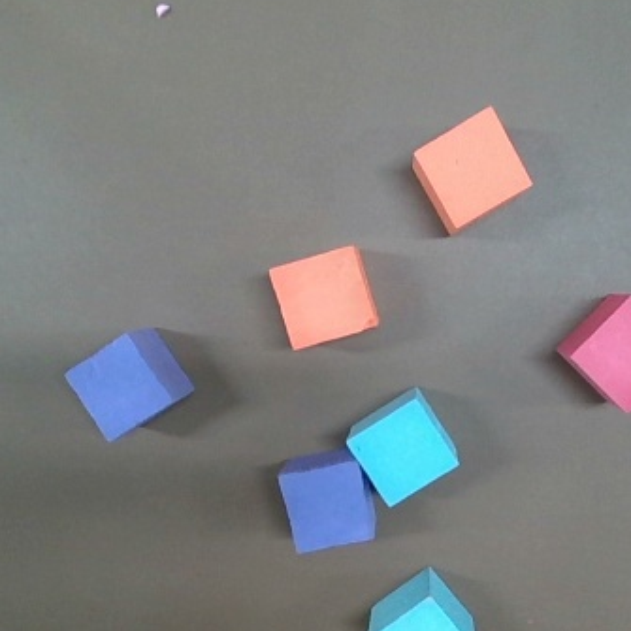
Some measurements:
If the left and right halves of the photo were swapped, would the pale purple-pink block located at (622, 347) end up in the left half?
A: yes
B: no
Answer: A
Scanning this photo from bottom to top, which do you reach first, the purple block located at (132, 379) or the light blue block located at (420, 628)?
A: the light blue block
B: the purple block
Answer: A
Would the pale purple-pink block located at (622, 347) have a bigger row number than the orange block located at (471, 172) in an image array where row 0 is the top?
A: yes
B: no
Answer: A
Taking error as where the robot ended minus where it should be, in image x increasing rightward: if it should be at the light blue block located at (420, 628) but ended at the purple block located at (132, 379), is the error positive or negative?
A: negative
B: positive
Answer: A
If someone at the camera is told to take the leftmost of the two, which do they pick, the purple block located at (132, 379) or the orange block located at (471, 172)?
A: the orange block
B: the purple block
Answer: B
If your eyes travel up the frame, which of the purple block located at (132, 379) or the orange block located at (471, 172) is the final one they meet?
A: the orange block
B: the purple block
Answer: A
